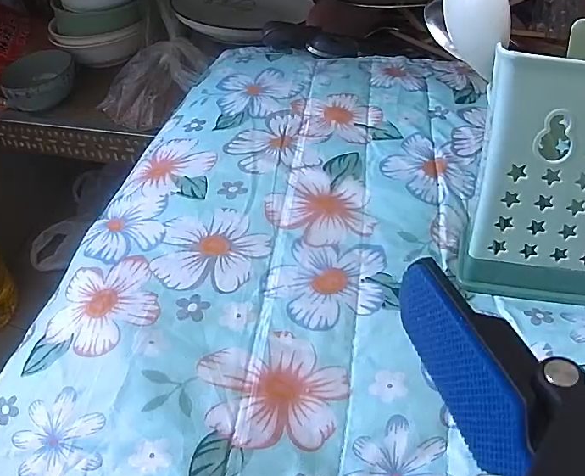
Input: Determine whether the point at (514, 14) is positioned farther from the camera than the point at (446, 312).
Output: yep
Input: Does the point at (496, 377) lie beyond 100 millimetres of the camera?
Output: nope
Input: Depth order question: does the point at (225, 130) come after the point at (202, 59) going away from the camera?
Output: nope
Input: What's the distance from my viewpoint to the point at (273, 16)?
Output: approx. 666 millimetres
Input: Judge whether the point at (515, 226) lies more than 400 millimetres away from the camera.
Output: nope
